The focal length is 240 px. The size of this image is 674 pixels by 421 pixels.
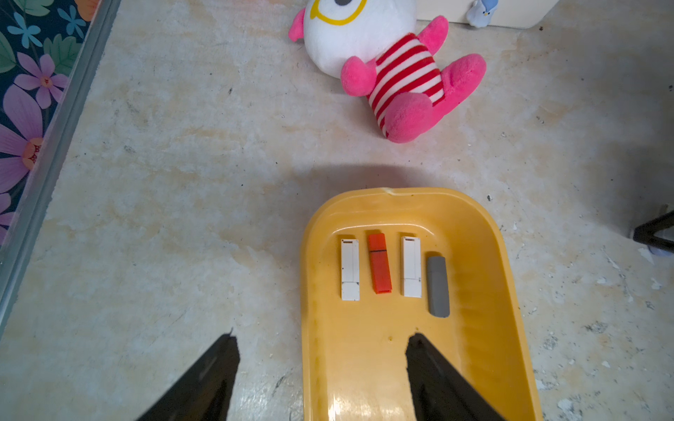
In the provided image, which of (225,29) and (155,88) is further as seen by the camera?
(225,29)

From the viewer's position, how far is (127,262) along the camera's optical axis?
23.9 centimetres

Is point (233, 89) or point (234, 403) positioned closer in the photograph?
point (234, 403)

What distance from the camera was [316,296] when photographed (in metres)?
0.23

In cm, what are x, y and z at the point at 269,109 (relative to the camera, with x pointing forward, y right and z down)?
(28.1, -6.9, -11.3)

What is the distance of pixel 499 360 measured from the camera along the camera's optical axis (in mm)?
188

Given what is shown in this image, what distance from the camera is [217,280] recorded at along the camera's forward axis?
236 millimetres

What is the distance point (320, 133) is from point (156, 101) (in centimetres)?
19.8

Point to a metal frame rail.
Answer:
(47, 145)

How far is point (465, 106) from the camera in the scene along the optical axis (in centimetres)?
28.9

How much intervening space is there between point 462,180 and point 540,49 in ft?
0.71

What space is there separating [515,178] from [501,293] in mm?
151

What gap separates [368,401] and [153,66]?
421 mm

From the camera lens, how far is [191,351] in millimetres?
222

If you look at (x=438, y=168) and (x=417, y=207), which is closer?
(x=417, y=207)

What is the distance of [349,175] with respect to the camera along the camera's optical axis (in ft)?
0.87

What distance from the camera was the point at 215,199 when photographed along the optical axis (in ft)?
0.84

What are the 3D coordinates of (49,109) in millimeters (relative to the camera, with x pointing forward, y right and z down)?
(310, -366, -126)
